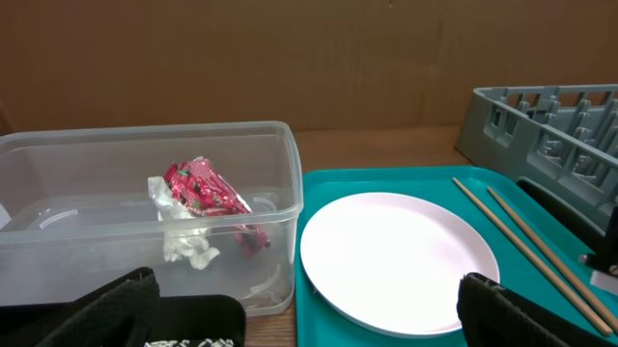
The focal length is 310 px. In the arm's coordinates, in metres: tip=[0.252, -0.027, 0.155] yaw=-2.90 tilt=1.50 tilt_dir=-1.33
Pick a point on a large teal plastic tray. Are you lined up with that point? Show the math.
Large teal plastic tray: pixel (326, 329)
Going straight down, the gripper lands: below the image
Gap right in the image ≈ 0.017 m
Gap up in the image ≈ 0.091 m
Image right, in the arm's axes = (cos(yaw), sin(yaw)) = (cos(-2.90), sin(-2.90)) = (-0.971, -0.239)
Image up, in the arm's axes = (-sin(yaw), cos(yaw)) = (0.239, -0.971)
Move = gap right × image right + gap up × image up = 0.017 × (-0.971, -0.239) + 0.091 × (0.239, -0.971) = (0.005, -0.092) m
New position = tip + move = (0.252, -0.027) + (0.005, -0.092) = (0.257, -0.119) m
Length of the move = √(0.005² + (-0.092)²) = 0.092 m
Lined up (within 0.02 m)? 0.092 ≥ 0.02, so no
